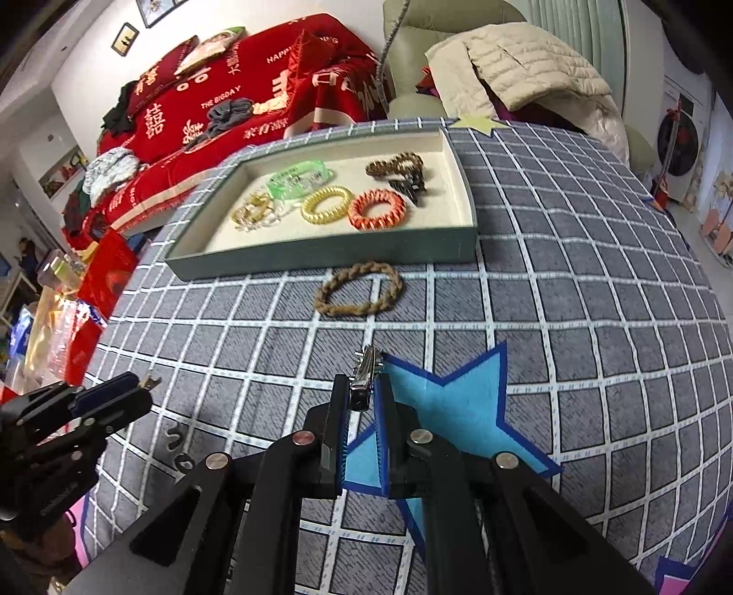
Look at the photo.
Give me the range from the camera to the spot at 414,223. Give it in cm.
23.5cm
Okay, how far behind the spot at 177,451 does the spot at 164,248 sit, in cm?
16.7cm
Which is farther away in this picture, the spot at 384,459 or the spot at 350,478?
the spot at 350,478
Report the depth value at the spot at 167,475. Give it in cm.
14.6cm
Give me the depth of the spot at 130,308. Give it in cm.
26.8cm
